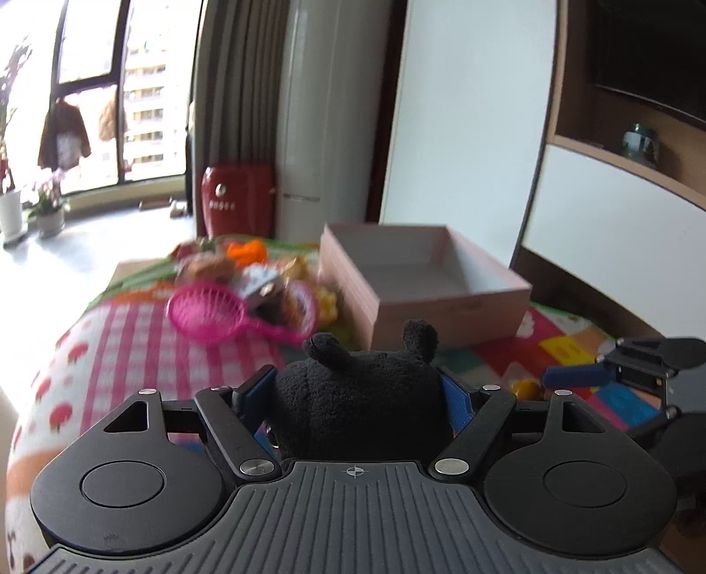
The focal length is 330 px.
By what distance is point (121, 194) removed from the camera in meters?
2.255

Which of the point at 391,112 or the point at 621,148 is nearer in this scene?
the point at 621,148

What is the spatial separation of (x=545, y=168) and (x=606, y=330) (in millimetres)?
300

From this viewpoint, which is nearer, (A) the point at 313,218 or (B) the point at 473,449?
(B) the point at 473,449

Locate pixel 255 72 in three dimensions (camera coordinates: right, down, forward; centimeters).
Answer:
(-37.2, -81.2, 99.1)

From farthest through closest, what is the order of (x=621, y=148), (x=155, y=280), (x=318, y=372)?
(x=621, y=148), (x=155, y=280), (x=318, y=372)

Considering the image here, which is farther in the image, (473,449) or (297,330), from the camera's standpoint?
(297,330)

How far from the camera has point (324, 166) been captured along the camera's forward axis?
1.012 metres

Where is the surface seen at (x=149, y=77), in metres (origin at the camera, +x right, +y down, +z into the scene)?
(-1.751, -1.818, 1.954)

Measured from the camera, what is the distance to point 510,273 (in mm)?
371

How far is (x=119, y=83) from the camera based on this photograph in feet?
5.982

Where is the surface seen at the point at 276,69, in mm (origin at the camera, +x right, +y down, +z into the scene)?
(-276, -772, 942)

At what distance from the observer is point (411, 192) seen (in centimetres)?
79.7

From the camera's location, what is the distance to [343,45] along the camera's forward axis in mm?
810

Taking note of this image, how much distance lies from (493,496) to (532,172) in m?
0.581

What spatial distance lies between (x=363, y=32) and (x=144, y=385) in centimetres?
108.3

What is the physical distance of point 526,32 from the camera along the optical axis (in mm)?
398

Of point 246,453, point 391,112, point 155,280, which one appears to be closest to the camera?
point 246,453

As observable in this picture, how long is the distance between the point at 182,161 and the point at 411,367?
3025 mm

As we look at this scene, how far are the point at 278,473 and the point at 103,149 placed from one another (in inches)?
128.64

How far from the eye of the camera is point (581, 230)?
0.442m

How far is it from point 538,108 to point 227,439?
61.8 centimetres

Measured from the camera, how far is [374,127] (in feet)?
3.388
